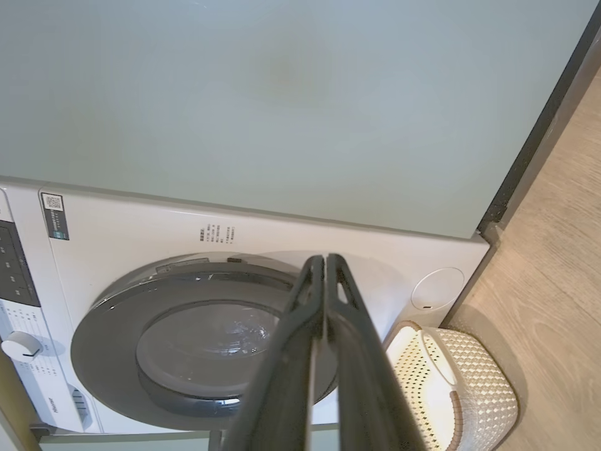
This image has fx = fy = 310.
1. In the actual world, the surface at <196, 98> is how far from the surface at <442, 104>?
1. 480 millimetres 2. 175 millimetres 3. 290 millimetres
3
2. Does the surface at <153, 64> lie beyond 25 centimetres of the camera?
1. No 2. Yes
2
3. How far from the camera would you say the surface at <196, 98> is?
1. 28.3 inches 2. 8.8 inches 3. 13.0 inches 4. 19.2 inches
3
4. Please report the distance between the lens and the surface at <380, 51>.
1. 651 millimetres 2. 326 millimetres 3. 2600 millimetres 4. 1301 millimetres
2
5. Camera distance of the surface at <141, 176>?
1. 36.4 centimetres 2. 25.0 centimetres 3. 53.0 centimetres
1
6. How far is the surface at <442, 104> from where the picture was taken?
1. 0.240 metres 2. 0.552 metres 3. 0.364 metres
3
